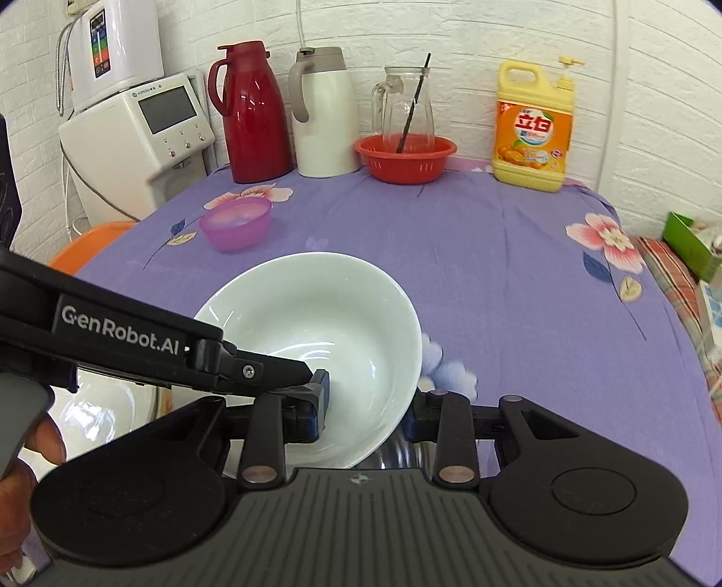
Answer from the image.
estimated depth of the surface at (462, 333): 28.1 cm
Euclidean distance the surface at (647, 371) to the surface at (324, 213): 44.9 cm
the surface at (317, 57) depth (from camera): 47.7 cm
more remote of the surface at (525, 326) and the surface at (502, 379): The surface at (525, 326)
